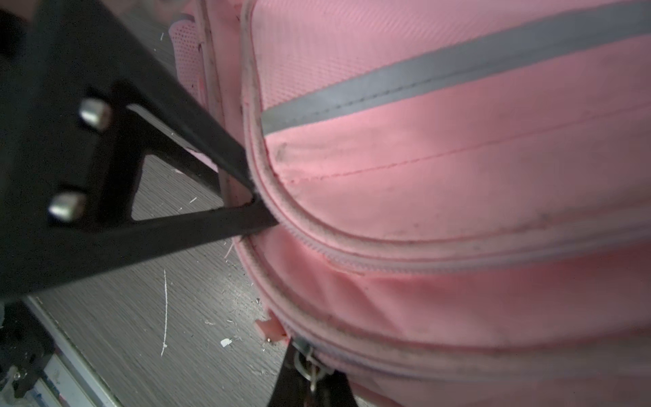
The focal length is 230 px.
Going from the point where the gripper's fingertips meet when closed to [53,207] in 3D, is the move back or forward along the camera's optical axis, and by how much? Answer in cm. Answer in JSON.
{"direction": "back", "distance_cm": 4.5}

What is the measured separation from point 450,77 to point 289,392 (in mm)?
97

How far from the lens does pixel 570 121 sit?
0.06 metres

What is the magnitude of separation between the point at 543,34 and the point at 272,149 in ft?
0.29

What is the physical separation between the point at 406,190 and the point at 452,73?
0.123ft

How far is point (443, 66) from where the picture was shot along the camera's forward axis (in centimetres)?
7.0

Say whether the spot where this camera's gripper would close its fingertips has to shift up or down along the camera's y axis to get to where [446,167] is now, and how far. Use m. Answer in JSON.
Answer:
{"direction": "up", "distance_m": 0.060}

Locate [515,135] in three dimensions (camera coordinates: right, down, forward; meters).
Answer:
(0.058, -0.019, 0.065)

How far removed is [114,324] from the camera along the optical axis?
0.25 meters

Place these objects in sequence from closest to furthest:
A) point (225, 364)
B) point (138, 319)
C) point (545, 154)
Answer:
point (545, 154) < point (225, 364) < point (138, 319)

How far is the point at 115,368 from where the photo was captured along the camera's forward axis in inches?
9.47

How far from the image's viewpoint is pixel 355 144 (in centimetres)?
7.1

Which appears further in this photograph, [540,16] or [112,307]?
[112,307]

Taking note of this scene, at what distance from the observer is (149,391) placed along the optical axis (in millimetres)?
229

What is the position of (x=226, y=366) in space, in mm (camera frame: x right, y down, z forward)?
(-81, 144, 215)

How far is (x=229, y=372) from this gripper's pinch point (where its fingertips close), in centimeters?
17.3

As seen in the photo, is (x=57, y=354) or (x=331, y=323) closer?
(x=331, y=323)

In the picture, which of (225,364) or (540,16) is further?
(225,364)

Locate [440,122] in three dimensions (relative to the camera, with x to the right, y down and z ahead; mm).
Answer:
(39, -23, 69)

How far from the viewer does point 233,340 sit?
0.22m

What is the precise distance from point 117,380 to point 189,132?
306 millimetres

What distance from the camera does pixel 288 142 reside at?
75 millimetres

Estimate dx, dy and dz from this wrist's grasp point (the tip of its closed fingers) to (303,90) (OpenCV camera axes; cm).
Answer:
(-0.2, -8.6, -1.9)

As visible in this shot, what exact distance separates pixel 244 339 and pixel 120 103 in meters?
0.21

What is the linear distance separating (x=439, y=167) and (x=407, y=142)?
0.01m

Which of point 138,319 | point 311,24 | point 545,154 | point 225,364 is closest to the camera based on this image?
point 545,154

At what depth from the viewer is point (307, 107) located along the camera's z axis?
0.244ft
